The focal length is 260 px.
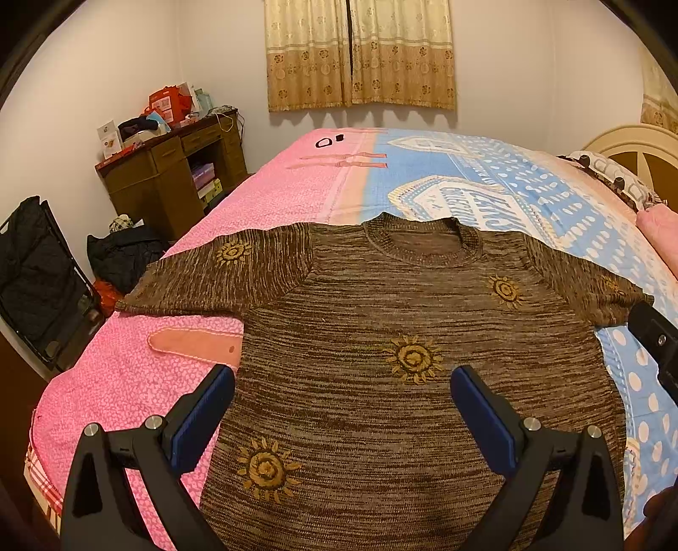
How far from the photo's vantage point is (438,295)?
25.0cm

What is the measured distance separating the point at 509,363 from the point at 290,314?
0.22 metres

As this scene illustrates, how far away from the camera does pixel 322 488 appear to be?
14.0 cm

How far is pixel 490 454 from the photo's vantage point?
6.3cm

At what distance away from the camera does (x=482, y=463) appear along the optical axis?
0.446 ft

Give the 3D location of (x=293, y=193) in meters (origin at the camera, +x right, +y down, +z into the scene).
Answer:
(-0.090, -0.184, 0.466)

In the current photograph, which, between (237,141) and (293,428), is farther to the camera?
(237,141)

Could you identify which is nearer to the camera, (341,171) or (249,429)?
(249,429)

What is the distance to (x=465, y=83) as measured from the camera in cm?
130.3

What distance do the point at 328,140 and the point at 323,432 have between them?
37.68 inches

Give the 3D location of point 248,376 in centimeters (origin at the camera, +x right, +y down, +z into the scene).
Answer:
(-8.0, 7.5, 20.7)

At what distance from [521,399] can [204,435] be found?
223 mm

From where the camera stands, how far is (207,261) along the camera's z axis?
32.5 centimetres

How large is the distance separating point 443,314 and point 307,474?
184 mm

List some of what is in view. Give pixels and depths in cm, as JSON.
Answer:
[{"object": "brown knit sweater", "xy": [381, 331], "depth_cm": 23.3}, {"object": "cluttered wooden desk", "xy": [169, 173], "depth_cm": 114.2}]

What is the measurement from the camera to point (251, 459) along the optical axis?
15.5cm

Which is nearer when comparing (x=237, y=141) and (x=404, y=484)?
(x=404, y=484)

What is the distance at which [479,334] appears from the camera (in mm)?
216
